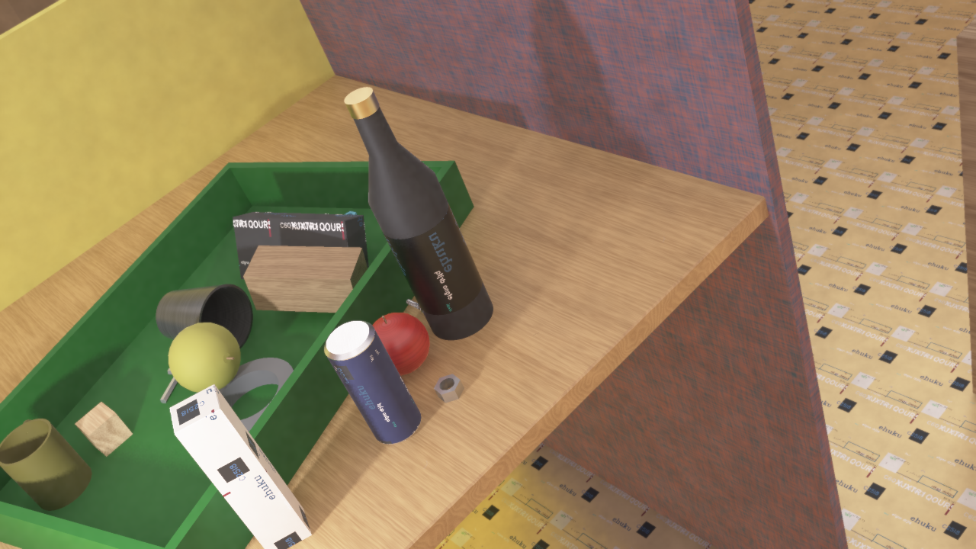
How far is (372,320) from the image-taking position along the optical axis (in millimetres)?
1146

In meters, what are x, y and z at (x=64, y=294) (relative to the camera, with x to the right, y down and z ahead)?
(-0.632, 0.030, 1.498)

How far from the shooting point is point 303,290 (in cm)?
118.4

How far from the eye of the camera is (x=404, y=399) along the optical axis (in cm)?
101.0

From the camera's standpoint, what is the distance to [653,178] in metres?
1.24

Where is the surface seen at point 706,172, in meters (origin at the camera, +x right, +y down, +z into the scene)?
(0.259, -0.120, 1.188)

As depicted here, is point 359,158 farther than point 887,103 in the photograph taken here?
No

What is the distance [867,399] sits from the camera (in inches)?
79.96

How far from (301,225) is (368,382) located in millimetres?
344

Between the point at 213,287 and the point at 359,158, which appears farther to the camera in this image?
the point at 359,158

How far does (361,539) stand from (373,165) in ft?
1.20

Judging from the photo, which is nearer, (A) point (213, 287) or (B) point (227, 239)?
(A) point (213, 287)

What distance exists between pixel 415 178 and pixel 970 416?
140.1cm

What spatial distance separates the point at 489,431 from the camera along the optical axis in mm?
1003

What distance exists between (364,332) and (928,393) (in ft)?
4.73

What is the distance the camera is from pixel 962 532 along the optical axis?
5.754ft

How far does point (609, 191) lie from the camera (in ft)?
4.08
